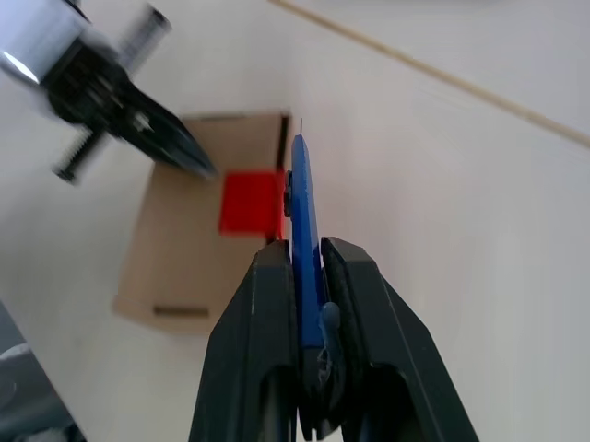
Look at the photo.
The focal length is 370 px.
1. Q: distance between the spot at (503, 115) and the blue cutter at (304, 237)? (in centimeters)
27.4 centimeters
2. Give me the depth of the blue cutter at (304, 237). (in centimeters)
8.7 centimeters
3. The spot at (306, 313) or the spot at (496, 113): which one is farther away from the camera?
the spot at (496, 113)
4. What's the z-distance of the spot at (20, 73) from the camera? (in centimeters)
17.0 centimeters
5. What is the direct line distance between the spot at (189, 152) and the spot at (238, 335)? (in centimeters)
16.6 centimeters
6. Which is closer to the camera if you compare the spot at (189, 152) and the spot at (238, 335)?
the spot at (238, 335)
7. From the camera, how far is the spot at (503, 115)? (in centimeters)
28.5 centimeters
